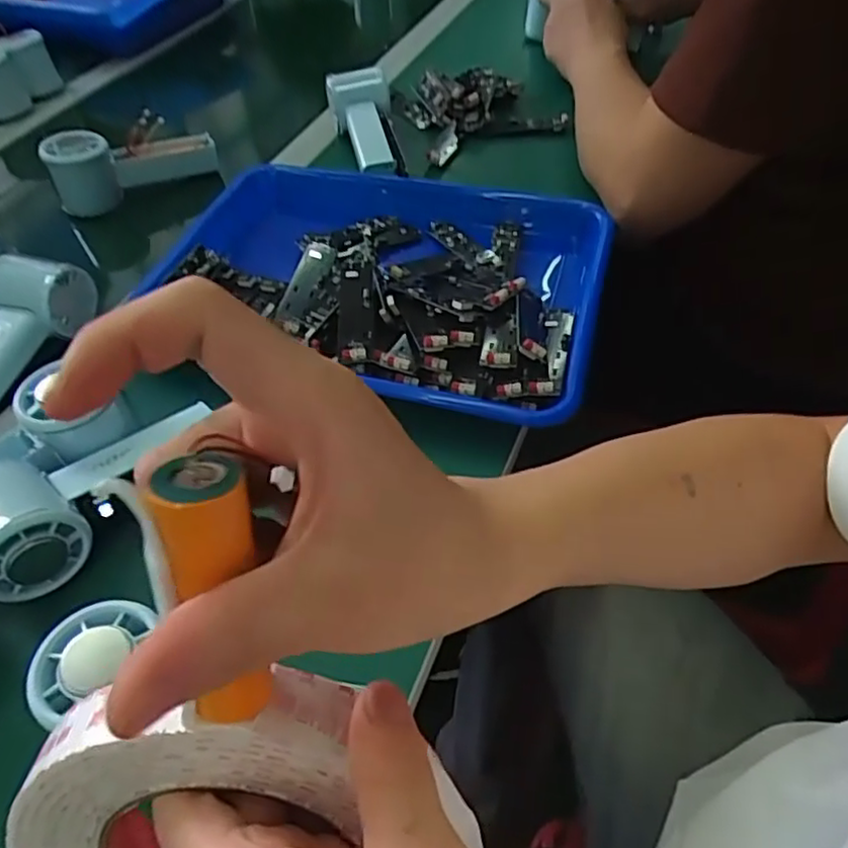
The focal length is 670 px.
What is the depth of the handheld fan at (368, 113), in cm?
66.7
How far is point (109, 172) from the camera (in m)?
0.63
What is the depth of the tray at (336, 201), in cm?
53.3
